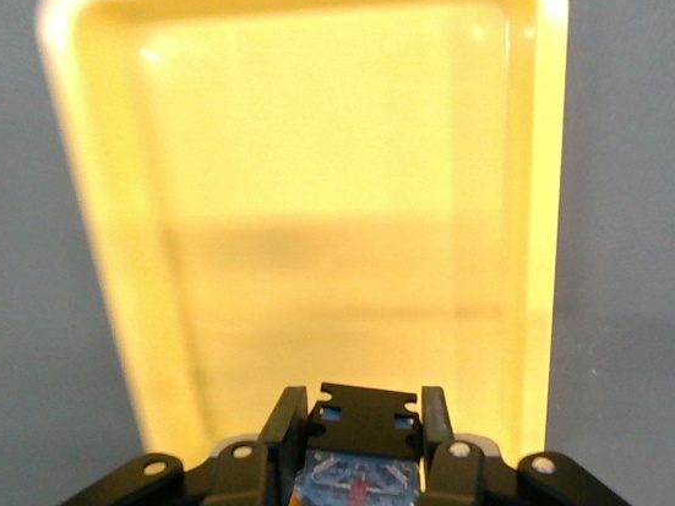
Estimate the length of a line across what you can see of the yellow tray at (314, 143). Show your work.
Physical size ≈ 26.6 cm
Edges: (83, 212), (556, 206)
Size in pixels = √((556 - 83)² + (212 - 206)²) = 473 px
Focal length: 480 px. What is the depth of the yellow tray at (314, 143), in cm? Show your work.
Distance from the camera = focal length × physical size / size in pixels = 480 × 26.6 / 473 = 27.0 cm
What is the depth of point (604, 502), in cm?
9.4
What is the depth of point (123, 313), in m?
0.293
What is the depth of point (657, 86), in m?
0.252
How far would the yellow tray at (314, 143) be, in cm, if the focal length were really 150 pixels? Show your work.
Distance from the camera = focal length × physical size / size in pixels = 150 × 26.6 / 473 = 8.4 cm
